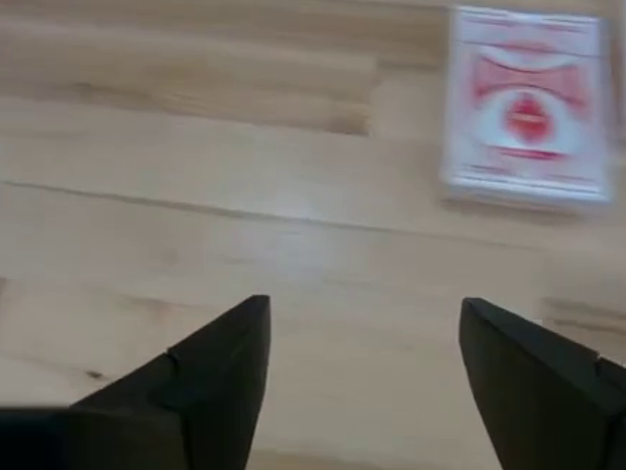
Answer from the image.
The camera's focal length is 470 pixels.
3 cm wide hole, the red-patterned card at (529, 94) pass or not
No.
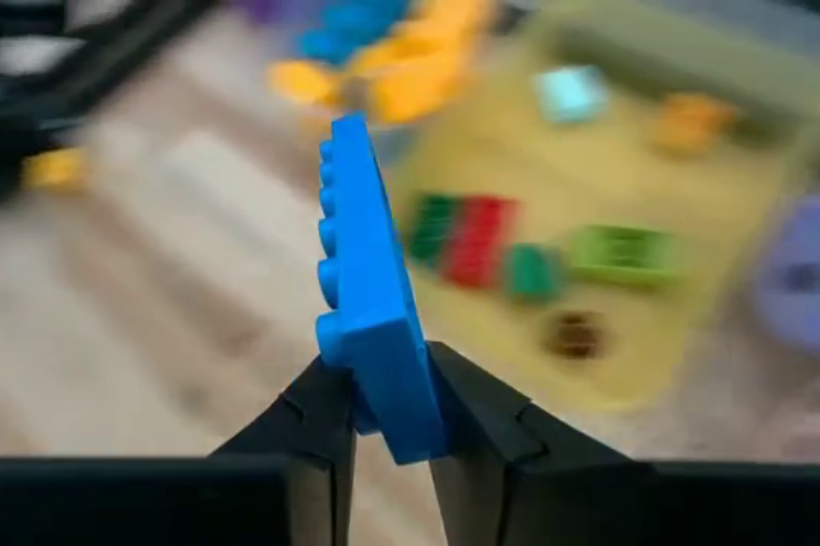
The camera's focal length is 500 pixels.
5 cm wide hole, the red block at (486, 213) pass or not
Yes.
